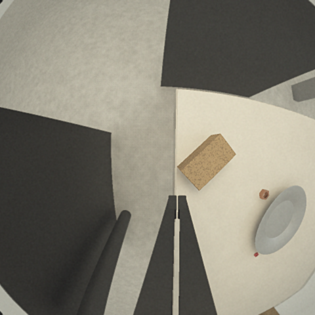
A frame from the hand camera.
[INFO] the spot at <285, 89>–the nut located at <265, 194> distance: 160.4 centimetres.
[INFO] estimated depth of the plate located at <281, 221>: 19.3 centimetres.
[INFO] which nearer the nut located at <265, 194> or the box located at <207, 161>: The box.
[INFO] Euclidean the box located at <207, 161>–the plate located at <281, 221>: 22.9 centimetres.
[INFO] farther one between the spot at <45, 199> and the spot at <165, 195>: The spot at <165, 195>.
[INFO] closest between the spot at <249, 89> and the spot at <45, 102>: The spot at <249, 89>.
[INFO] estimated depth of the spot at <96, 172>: 75.1 centimetres.
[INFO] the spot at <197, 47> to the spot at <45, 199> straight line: 79.4 centimetres.
